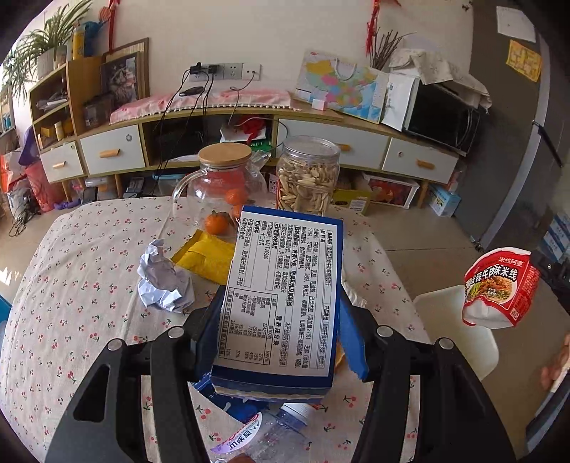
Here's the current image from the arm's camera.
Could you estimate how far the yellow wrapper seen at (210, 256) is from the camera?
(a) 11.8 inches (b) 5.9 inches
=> a
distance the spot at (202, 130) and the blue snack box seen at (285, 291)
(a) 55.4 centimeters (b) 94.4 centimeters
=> b
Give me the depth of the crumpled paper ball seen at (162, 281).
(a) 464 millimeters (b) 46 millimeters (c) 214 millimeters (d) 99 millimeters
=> c
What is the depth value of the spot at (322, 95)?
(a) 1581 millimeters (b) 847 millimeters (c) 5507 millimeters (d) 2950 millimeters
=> b
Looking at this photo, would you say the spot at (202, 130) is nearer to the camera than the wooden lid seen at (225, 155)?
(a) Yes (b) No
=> b
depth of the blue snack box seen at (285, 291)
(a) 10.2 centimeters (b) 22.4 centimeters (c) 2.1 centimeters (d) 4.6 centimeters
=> a
